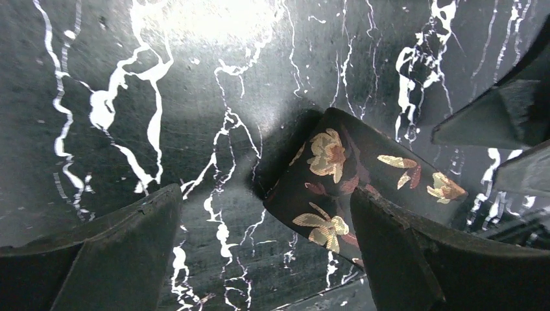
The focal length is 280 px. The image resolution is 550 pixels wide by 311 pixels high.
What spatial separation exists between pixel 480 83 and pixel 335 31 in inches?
6.88

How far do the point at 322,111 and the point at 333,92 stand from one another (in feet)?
0.05

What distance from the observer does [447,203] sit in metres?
0.16

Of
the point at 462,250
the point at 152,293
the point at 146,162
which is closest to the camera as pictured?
the point at 462,250

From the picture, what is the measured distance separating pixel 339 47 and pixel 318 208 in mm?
113

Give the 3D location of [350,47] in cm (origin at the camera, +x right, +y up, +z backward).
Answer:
(5.8, 7.9, -19.9)

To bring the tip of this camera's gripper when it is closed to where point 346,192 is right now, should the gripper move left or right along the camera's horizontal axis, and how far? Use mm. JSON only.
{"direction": "right", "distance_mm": 47}

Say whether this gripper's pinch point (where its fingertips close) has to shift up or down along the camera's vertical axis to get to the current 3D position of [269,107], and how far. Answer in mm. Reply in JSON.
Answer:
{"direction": "up", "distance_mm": 51}

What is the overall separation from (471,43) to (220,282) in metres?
0.29

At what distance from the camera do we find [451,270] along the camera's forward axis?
6.7cm

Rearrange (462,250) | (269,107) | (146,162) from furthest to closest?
1. (269,107)
2. (146,162)
3. (462,250)

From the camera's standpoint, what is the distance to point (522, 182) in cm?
13.4

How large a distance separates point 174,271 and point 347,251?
0.394 feet

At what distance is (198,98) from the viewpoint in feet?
0.55

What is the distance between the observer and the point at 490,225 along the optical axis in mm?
354

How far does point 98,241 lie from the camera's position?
77 millimetres

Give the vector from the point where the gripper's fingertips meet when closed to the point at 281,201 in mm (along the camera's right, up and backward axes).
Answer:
(9, -9, -25)

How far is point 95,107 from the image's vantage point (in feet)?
0.49

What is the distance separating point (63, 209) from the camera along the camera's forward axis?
157mm

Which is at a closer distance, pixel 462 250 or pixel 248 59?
pixel 462 250

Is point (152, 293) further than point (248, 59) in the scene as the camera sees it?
No

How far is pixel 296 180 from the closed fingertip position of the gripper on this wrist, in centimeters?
3.1

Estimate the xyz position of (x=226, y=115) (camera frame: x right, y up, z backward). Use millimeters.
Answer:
(-27, 27, -178)

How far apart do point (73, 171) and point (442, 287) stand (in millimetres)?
175

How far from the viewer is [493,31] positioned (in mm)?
252

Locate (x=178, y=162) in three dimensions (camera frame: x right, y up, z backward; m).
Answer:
(-0.057, -0.003, -0.175)
